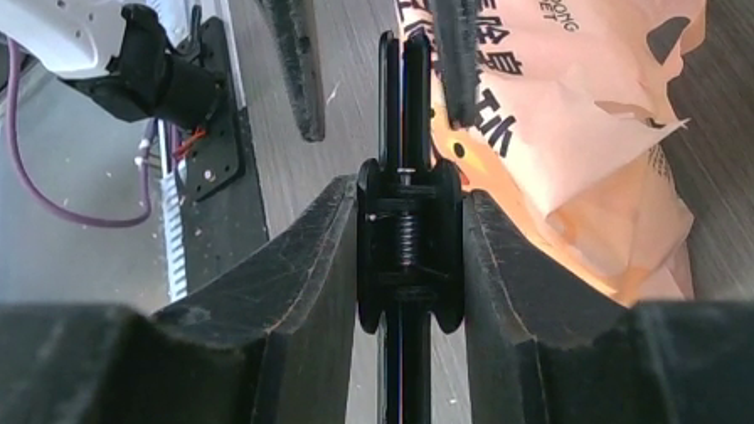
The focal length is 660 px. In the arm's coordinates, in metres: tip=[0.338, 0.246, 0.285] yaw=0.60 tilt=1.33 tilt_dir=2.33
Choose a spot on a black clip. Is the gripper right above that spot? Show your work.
Black clip: pixel (411, 281)
Spot straight below the gripper: (411, 196)
Gap right in the image ~ -0.001 m
Gap up in the image ~ -0.019 m
Image right, in the arm's axes = (cos(yaw), sin(yaw)) = (cos(0.60), sin(0.60)) = (0.825, 0.565)
Image up, in the arm's axes = (-sin(yaw), cos(yaw)) = (-0.565, 0.825)
Move = gap right * image right + gap up * image up = -0.001 * (0.825, 0.565) + (-0.019) * (-0.565, 0.825) = (0.010, -0.016) m
Goal = tip + move = (0.338, 0.246) + (0.010, -0.016) = (0.348, 0.230) m
Length of the move = sqrt(0.010**2 + (-0.016)**2) = 0.019 m
Lined up (within 0.02 m)? 0.019 < 0.02, so yes
